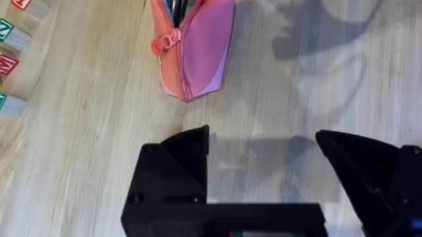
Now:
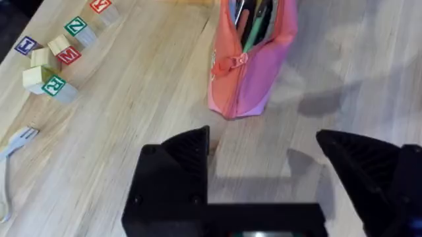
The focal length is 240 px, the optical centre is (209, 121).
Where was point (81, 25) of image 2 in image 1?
[7, 28]
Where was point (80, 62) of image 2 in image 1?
[19, 70]
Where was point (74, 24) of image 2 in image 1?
[0, 28]
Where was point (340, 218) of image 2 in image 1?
[313, 178]
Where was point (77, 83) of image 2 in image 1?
[22, 93]
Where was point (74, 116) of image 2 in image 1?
[28, 129]
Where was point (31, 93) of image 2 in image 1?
out of view
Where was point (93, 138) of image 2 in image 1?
[53, 148]
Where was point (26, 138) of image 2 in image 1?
out of view
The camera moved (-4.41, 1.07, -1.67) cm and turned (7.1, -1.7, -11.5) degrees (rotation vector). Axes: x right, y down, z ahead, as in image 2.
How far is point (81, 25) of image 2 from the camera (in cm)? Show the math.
Match in image 1: (7, 28)
Lens distortion: small
Corrected for the turn = (7, 28) rotated by (-7.1, 1.7, 11.5) degrees = (46, 28)
Disparity in x = 46 - 81 = -35 px
Pixels from centre = 46 - 209 = -163 px
Depth = (focal length * move right - pixels from centre * move ahead) / disparity = (240 * (-4.41) - (-163) * (-1.67)) / (-35) = (-1058.4 - 272.21) / (-35) = -1330.61 / (-35) = 38.0 cm
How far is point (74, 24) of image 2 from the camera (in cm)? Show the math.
Match in image 1: (0, 28)
Lens distortion: small
Corrected for the turn = (0, 28) rotated by (-7.1, 1.7, 11.5) degrees = (40, 27)
Disparity in x = 40 - 74 = -34 px
Pixels from centre = 40 - 209 = -169 px
Depth = (focal length * move right - pixels from centre * move ahead) / disparity = (240 * (-4.41) - (-169) * (-1.67)) / (-34) = (-1058.4 - 282.23) / (-34) = -1340.63 / (-34) = 39.4 cm
